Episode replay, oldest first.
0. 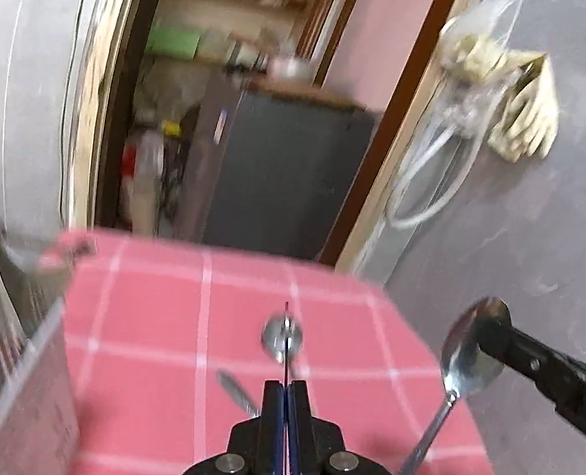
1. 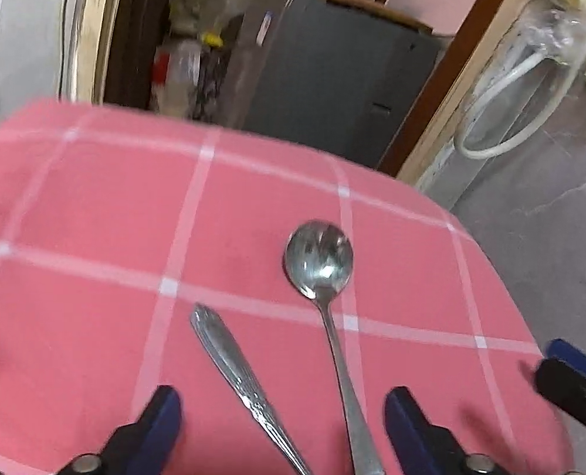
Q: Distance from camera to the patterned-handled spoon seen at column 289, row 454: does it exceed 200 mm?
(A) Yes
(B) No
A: (B)
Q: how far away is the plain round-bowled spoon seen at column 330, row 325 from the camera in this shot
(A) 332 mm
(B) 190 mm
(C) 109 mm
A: (B)
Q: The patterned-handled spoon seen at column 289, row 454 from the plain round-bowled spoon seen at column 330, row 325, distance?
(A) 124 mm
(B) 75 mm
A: (B)
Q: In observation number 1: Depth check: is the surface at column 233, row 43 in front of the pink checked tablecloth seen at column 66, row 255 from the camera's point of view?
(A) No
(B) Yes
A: (A)
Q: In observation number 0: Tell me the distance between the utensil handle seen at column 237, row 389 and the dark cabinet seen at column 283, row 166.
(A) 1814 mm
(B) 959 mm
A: (B)
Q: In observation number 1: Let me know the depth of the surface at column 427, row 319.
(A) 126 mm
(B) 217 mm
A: (B)
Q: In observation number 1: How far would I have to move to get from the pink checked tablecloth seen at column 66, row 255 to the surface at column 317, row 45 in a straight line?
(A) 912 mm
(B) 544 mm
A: (A)
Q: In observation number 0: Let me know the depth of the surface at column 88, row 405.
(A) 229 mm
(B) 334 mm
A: (A)
